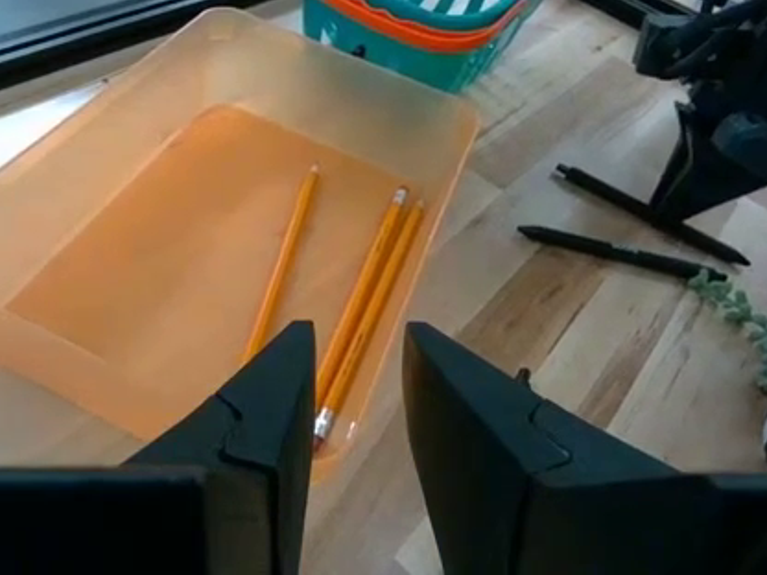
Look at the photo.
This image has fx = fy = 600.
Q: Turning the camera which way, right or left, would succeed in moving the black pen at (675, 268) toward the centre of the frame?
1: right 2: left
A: 1
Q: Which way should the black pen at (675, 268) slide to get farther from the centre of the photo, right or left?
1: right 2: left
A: 1
